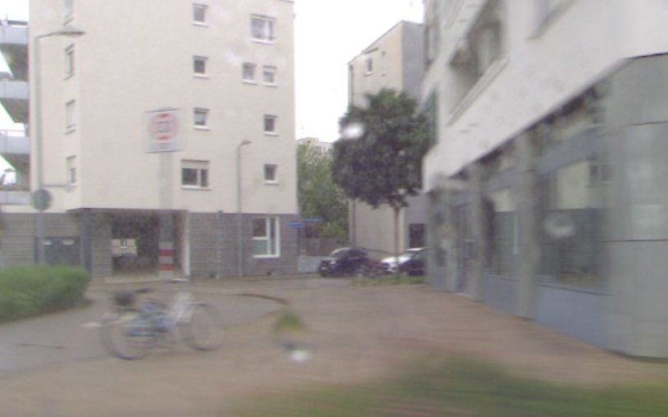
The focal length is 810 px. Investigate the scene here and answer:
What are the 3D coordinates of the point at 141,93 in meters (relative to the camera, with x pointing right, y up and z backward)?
(-10.03, 5.76, -43.49)

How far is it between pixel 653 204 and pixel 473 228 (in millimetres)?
10907

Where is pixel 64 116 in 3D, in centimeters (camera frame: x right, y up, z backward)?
(-1420, 462, -4402)

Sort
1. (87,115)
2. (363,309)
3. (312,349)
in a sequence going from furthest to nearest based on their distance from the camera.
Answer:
(87,115)
(363,309)
(312,349)

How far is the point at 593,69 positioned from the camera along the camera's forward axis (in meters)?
10.4

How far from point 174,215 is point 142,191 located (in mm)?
10045

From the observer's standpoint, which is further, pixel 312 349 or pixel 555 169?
pixel 555 169

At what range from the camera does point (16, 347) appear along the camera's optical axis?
13269 mm

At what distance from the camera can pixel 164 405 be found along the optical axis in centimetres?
762

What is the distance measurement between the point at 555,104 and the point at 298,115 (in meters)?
37.3

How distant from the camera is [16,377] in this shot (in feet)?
33.1

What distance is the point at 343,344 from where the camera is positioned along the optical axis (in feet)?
38.3

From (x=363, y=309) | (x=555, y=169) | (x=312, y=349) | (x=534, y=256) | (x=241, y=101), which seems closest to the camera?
(x=312, y=349)

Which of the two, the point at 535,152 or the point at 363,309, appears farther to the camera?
the point at 363,309

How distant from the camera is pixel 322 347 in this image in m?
11.5

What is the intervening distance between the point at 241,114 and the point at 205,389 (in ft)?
128

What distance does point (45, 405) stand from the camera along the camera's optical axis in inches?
311

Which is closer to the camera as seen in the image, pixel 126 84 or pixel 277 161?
pixel 126 84

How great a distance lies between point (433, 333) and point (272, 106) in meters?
36.2

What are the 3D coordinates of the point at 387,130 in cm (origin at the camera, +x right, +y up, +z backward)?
(231, 322, -3488)

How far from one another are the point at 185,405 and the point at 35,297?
42.2 feet

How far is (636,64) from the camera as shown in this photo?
912 cm

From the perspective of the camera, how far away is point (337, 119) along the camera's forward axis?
119ft
